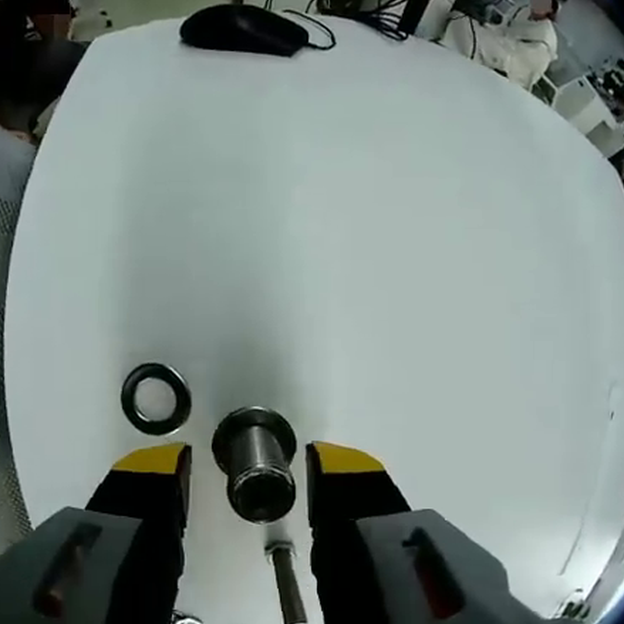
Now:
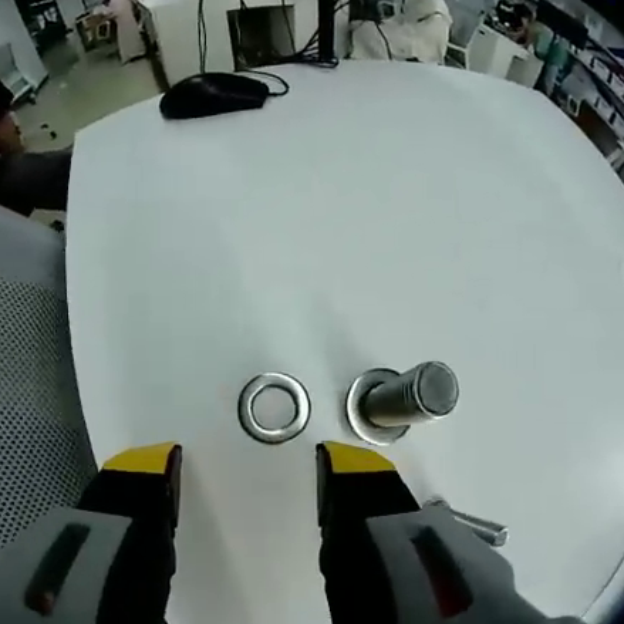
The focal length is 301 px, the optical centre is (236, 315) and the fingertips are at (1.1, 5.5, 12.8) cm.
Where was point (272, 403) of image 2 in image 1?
[155, 393]
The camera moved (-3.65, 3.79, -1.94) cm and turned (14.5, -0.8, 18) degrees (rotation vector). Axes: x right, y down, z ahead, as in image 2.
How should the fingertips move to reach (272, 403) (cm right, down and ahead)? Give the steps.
In image 1: (155, 393)
Lens distortion: small
Corrected for the turn = (155, 393) rotated by (-14.5, 0.8, -18) degrees = (194, 505)
Disparity in y = 505 - 403 = 102 px
Pixels from centre = 505 - 315 = 190 px
Depth = (focal length · move down - pixels from centre · move ahead) / disparity = (301 · 3.79 - 190 · (-1.94)) / 102 = (1140.79 - (-368.6)) / 102 = 1509.39 / 102 = 14.8 cm
Right of the camera ≈ 1.8 cm
Down from the camera ≈ 4.5 cm
Offset = (right, down, depth) - fingertips = (1.8, 4.5, 14.8) - (1.1, 5.5, 12.8) = (0.7, -1.0, 2.0) cm
Between the fingers? no
